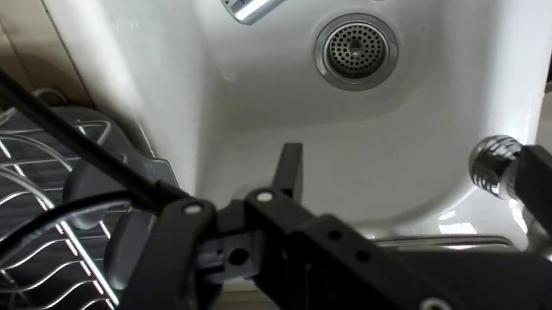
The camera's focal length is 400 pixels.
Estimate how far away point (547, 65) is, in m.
0.339
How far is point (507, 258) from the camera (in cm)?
9.3
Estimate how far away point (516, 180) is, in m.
0.161
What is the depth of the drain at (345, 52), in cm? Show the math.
Physical size ~ 11.4 cm
Edges: (314, 52), (397, 52)
Size in the image = 397 - 314 = 83 px
Distance = focal length * physical size / size in the image = 400 * 11.4 / 83 = 54.9 cm
